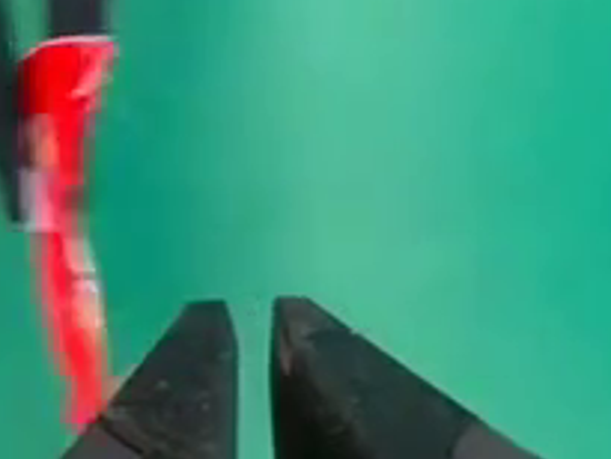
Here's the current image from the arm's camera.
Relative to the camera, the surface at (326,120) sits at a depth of 0.362 m.
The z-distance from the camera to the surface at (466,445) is 0.074 m.
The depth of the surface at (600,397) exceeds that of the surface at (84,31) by 0.179 m.
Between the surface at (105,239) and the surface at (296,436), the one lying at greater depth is the surface at (105,239).
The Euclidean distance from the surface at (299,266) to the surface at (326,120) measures 0.057 m.
